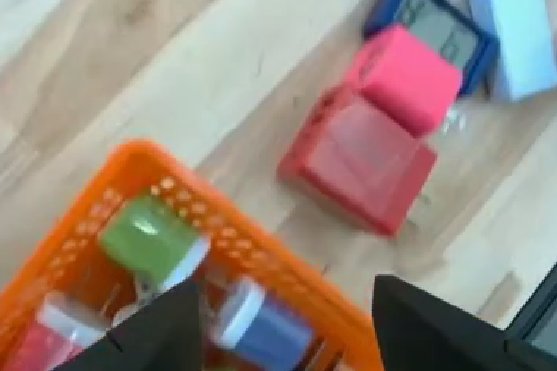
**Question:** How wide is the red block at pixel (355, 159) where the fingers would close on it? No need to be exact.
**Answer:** 6 centimetres

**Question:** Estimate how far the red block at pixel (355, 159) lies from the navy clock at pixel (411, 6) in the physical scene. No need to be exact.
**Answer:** 8 centimetres

